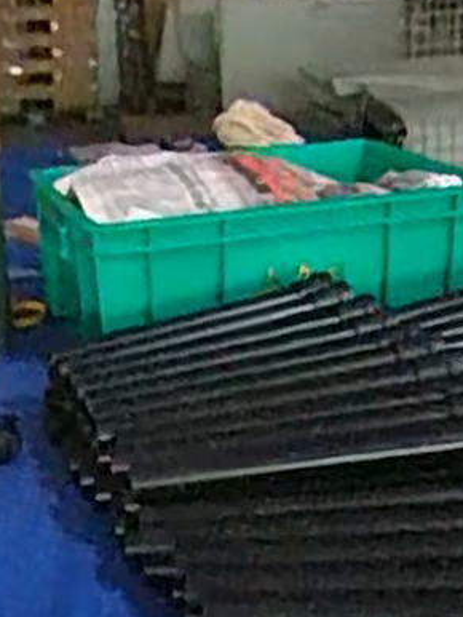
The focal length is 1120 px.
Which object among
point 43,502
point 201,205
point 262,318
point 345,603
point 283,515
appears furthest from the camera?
point 201,205

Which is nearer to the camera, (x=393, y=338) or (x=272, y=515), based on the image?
(x=272, y=515)

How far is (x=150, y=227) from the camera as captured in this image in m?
0.930

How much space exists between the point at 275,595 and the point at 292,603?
11 mm

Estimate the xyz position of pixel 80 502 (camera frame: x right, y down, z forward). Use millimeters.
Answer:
(-102, 131, 744)

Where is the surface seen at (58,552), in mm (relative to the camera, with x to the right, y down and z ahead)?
(-108, 152, 689)

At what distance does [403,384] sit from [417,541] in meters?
0.167

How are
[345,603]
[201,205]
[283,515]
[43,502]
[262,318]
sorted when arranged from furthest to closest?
1. [201,205]
2. [262,318]
3. [43,502]
4. [283,515]
5. [345,603]

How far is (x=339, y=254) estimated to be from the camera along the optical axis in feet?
3.339

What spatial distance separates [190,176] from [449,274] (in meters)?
0.264

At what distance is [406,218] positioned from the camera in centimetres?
102.5

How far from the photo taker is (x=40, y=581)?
26.09 inches

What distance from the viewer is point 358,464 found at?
25.75 inches

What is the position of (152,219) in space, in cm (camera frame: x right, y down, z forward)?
(-6.6, -7.3, 93.1)

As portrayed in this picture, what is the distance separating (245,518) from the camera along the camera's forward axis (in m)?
0.642

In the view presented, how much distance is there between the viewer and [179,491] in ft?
2.159

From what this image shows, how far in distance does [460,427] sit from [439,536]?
91 mm

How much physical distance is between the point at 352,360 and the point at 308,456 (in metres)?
0.148

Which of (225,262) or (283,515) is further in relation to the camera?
(225,262)

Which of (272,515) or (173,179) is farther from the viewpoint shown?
(173,179)

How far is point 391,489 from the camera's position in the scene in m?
0.647

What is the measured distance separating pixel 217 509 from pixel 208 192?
16.94 inches

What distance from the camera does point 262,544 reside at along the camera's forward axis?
0.621 meters
